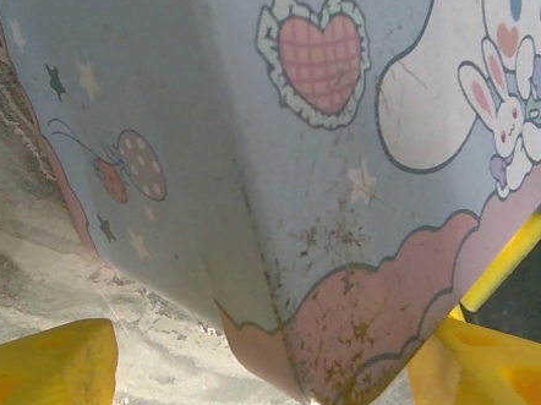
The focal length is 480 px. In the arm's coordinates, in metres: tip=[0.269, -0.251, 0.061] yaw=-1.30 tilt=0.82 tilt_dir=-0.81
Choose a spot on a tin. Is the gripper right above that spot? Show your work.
Tin: at (346, 235)
Going straight down, the gripper lands at: (260, 344)
Error right in the image ≈ -0.003 m
Error up in the image ≈ 0.026 m
Image right, in the arm's axes = (cos(yaw), sin(yaw)) = (cos(-1.30), sin(-1.30)) = (0.267, -0.964)
Image up, in the arm's axes = (-sin(yaw), cos(yaw)) = (0.964, 0.267)
Move = error right × image right + error up × image up = -0.003 × (0.267, -0.964) + 0.026 × (0.964, 0.267) = (0.024, 0.010) m
Goal = tip + move = (0.269, -0.251) + (0.024, 0.010) = (0.293, -0.241) m
Length of the move = √(0.024² + 0.010²) = 0.026 m
Lined up (within 0.02 m)? 0.026 ≥ 0.02, so no
